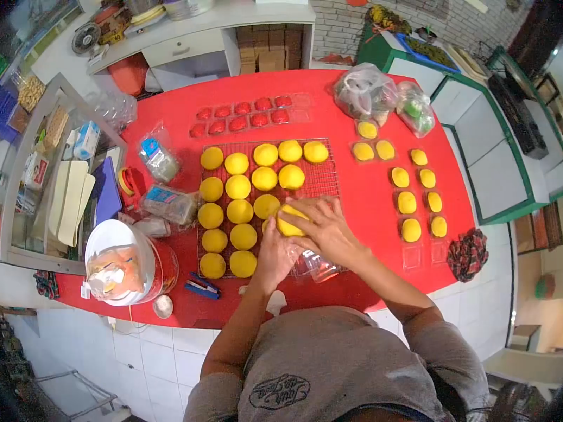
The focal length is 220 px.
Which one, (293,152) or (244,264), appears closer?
(244,264)

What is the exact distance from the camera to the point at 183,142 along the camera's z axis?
0.646 meters

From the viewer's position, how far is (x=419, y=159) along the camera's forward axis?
615 mm

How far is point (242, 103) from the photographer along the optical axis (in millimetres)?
690

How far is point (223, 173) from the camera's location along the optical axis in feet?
2.031

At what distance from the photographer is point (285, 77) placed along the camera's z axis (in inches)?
31.60

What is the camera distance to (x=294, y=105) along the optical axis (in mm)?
688

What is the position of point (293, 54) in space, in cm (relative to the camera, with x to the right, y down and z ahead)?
(10.0, -124.3, 139.6)

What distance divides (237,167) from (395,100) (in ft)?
2.023

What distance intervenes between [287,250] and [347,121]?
0.499 metres

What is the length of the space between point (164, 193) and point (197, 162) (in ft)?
0.497

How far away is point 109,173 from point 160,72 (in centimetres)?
107.8

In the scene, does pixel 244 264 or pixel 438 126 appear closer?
pixel 244 264

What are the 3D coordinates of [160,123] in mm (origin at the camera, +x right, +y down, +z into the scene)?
(-455, -324, 672)

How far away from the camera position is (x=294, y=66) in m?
1.516

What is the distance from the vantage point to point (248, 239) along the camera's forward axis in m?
0.550

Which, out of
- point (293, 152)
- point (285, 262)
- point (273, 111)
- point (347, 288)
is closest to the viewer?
point (285, 262)

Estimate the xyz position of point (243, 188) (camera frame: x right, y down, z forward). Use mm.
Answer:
(-103, -62, 579)

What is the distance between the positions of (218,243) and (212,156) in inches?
10.24

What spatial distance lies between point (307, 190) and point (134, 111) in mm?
823

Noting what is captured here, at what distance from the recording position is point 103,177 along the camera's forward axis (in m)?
0.599

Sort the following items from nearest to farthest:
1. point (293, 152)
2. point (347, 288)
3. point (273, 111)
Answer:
point (347, 288), point (293, 152), point (273, 111)
